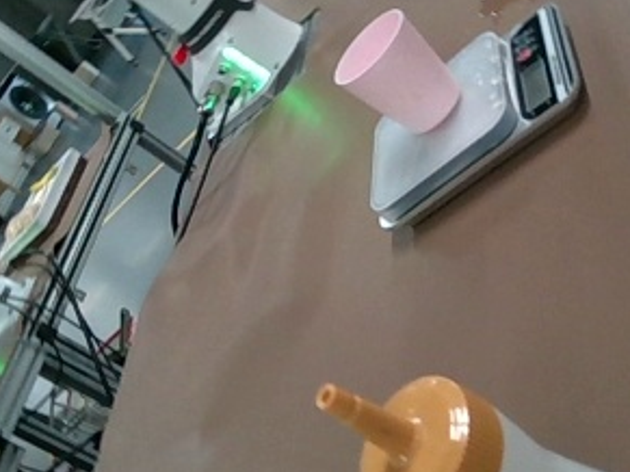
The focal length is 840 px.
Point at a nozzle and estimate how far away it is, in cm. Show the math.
Location: (379, 425)
Edges: (316, 396), (413, 444)
Size in pixels = sqrt((413 - 316)^2 + (444 - 396)^2) = 108 px
Real size ≈ 3.7 cm
Distance = focal length * real size / size in pixels = 840 * 3.7 / 108 = 28.8 cm
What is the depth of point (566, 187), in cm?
57.8
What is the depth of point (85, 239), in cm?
194.6
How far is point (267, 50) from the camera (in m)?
1.266
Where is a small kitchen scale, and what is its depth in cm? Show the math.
Location: (518, 79)
Edges: (372, 182), (570, 42)
Size in pixels = sqrt((570 - 372)^2 + (182 - 42)^2) = 242 px
Real size ≈ 19.8 cm
Distance = focal length * real size / size in pixels = 840 * 19.8 / 242 = 68.7 cm
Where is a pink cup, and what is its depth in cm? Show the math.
Location: (388, 68)
Edges: (357, 36), (441, 120)
Size in pixels = sqrt((441 - 357)^2 + (120 - 36)^2) = 119 px
Real size ≈ 9.9 cm
Distance = focal length * real size / size in pixels = 840 * 9.9 / 119 = 69.9 cm
